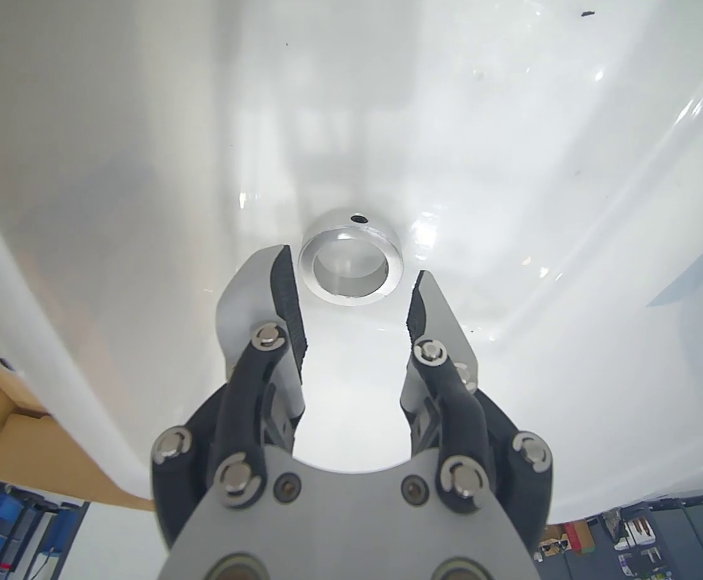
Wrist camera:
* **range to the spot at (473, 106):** 11cm.
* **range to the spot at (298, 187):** 13cm.
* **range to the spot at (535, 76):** 10cm.
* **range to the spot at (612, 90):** 10cm.
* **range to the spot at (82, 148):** 9cm.
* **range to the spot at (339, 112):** 11cm.
